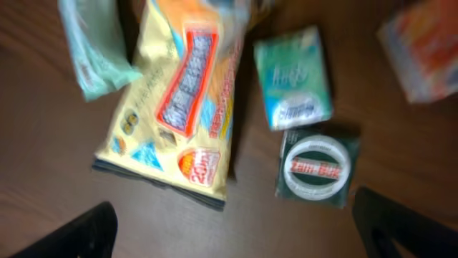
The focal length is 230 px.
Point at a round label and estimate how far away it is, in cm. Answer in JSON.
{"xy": [318, 143], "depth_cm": 20.5}
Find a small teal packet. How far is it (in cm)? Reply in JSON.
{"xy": [288, 56], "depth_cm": 19.0}
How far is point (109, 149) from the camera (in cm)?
21.6
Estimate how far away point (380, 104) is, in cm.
21.4
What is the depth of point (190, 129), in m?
0.18
